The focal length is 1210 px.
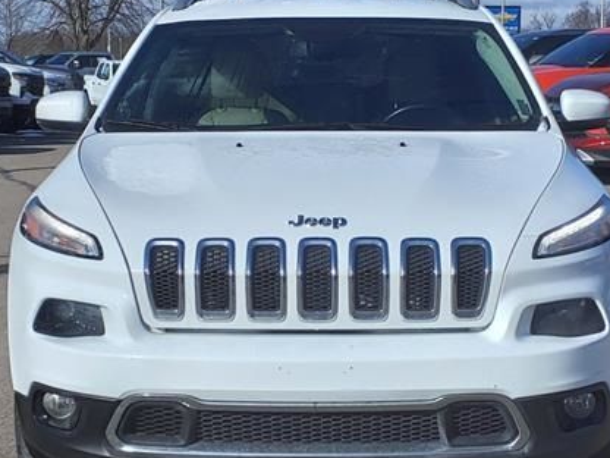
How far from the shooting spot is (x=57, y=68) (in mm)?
26134

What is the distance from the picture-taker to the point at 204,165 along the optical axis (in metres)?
4.15

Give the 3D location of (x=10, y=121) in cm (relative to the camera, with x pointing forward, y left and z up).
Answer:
(2252, 543, 199)

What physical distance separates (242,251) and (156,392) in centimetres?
48

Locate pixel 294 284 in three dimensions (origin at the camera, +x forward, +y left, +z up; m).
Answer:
(3.54, 0.03, -0.16)

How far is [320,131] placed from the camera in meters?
4.69

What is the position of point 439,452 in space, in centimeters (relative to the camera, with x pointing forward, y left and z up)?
(352, -39, -65)

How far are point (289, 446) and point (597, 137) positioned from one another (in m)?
9.88

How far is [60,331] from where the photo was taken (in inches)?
144

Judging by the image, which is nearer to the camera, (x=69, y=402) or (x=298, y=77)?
(x=69, y=402)

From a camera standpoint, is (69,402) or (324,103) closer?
(69,402)

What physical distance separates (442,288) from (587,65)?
1263 centimetres

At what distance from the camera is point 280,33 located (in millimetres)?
5305

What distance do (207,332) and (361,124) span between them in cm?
152

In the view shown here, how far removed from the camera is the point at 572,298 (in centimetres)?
362

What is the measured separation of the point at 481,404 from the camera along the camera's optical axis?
3530 mm

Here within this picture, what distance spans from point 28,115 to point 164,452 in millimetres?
20527

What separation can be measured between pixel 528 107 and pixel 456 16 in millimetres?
710

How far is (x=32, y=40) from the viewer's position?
5533 cm

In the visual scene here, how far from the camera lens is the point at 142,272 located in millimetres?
3577

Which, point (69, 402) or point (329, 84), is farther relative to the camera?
point (329, 84)
